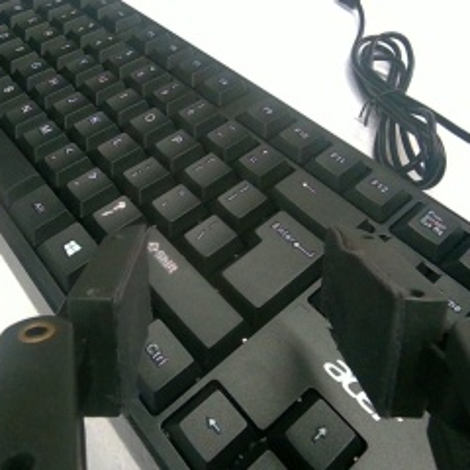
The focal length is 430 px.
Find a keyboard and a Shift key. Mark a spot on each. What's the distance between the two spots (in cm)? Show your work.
Keyboard: at (106, 132), depth ≈ 17.7 cm
Shift key: at (198, 314), depth ≈ 12.7 cm
Difference across the image ≈ 7.7 cm
Depth difference = 17.7 - 12.7 = 5.0 cm
Distance = √(difference across the image² + depth difference²) = √(7.7² + 5.0²) = 9.2 cm
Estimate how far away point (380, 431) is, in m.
0.110
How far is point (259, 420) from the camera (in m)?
0.112
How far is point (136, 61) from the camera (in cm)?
20.6
